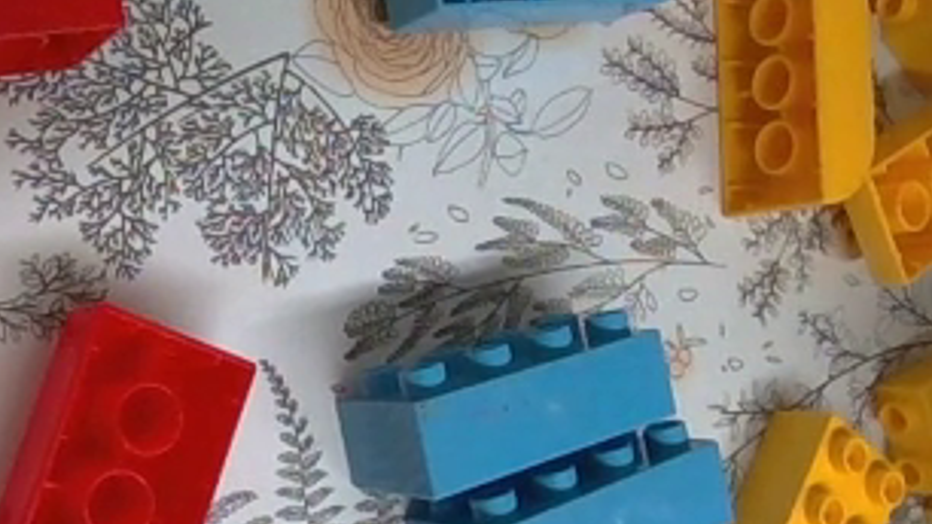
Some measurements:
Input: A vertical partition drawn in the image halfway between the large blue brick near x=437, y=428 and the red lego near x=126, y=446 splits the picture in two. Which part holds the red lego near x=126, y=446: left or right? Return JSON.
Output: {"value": "left"}
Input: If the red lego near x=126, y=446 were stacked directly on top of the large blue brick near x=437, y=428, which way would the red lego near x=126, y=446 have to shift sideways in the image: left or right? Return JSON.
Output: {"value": "right"}
